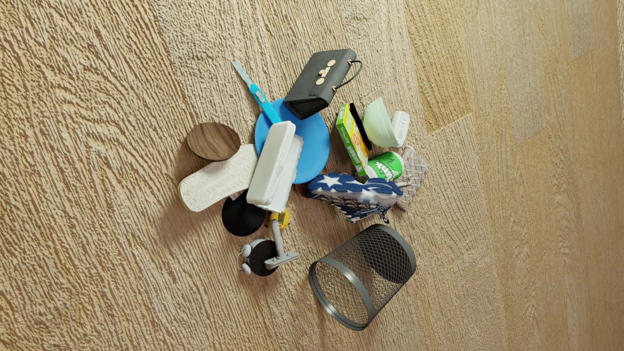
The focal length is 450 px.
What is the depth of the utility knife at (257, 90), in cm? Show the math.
Opposite edges: (234, 61), (277, 122)
Actual size parallel to the image plane ≈ 18.5 cm
Size in pixels = sqrt((277 - 234)^2 + (122 - 61)^2) = 75 px
Distance = focal length * actual size / size in pixels = 450 * 18.5 / 75 = 111.0 cm
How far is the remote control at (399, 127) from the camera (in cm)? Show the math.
Opposite edges: (404, 112), (396, 146)
Actual size parallel to the image plane ≈ 11.0 cm
Size in pixels = sqrt((404 - 396)^2 + (146 - 112)^2) = 35 px
Distance = focal length * actual size / size in pixels = 450 * 11.0 / 35 = 141.4 cm
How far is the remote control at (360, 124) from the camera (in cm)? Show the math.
Opposite edges: (350, 103), (371, 150)
Actual size parallel to the image plane ≈ 14.8 cm
Size in pixels = sqrt((371 - 350)^2 + (150 - 103)^2) = 51 px
Distance = focal length * actual size / size in pixels = 450 * 14.8 / 51 = 130.6 cm
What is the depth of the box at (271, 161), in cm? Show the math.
Opposite edges: (291, 122), (261, 208)
Actual size parallel to the image plane ≈ 21.6 cm
Size in pixels = sqrt((291 - 261)^2 + (208 - 122)^2) = 91 px
Distance = focal length * actual size / size in pixels = 450 * 21.6 / 91 = 106.8 cm
